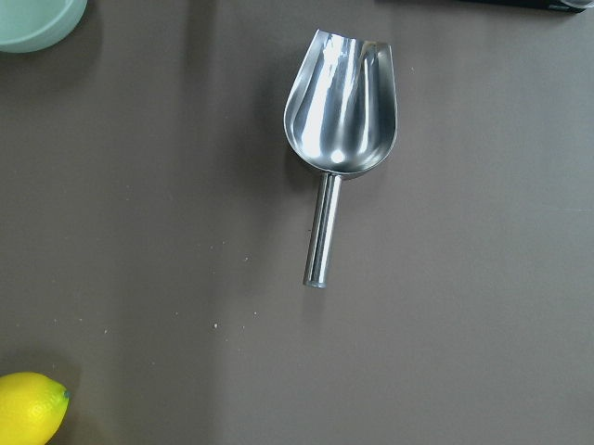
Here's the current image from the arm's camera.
How far is the spot at pixel column 210, row 361 from the metal scoop at column 342, row 112? Around 9.9 inches.
the spot at pixel column 46, row 296 further than 29 inches from cam
Return a boolean. False
For this image, determine the depth of the metal scoop at column 342, row 112. About 15.2 inches from the camera.
